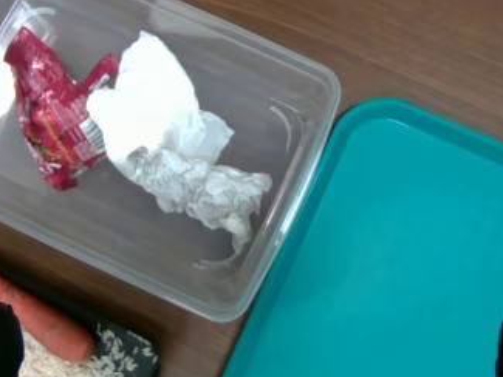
* **the red wrapper left-right offset from the fingertips (centimetres; use signs: + is right):** -16
* **the carrot lateral side relative to the gripper:** left
* **the red wrapper camera depth (centimetres):** 41
* **TCP approach offset of the carrot (centimetres):** 22
